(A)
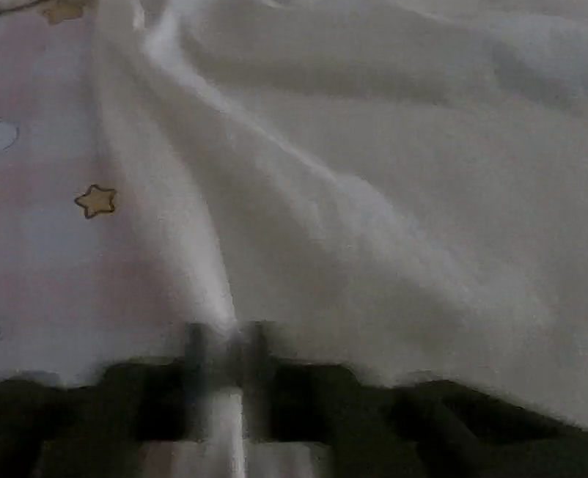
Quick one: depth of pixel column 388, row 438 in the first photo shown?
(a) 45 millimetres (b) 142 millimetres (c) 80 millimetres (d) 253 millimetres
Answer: c
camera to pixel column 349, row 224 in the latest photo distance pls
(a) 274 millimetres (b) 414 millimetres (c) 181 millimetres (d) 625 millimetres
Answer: c
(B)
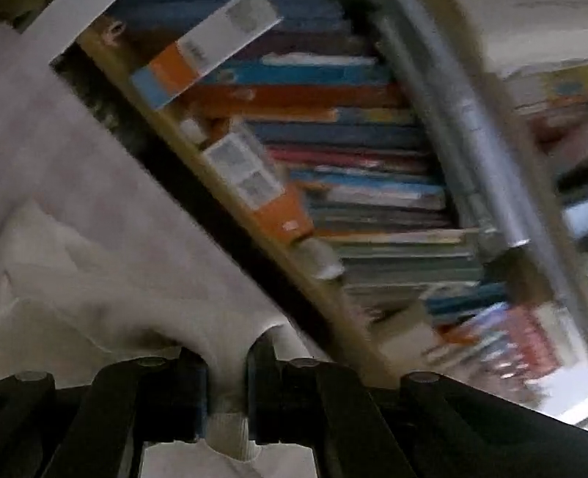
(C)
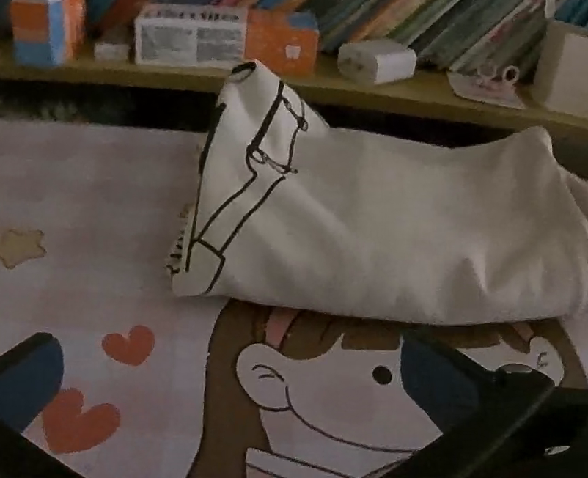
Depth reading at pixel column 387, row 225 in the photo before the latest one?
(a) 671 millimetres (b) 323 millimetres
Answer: a
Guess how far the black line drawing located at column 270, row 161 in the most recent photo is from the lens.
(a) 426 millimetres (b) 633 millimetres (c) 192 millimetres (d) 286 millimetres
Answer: d
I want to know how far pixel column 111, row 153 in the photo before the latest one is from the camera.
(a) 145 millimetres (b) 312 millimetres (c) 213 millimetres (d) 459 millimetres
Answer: d
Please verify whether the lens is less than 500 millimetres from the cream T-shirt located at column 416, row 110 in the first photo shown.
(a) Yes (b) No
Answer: a
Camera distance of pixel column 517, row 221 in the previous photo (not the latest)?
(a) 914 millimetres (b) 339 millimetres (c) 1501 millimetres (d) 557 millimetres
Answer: d
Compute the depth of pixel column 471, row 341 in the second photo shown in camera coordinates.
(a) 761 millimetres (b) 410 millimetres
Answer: a
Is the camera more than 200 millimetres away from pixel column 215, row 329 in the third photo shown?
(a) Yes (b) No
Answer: a
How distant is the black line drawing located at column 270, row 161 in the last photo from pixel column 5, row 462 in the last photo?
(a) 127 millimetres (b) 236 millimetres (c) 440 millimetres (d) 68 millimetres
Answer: b
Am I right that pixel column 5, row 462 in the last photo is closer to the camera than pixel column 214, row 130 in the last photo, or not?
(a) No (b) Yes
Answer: b
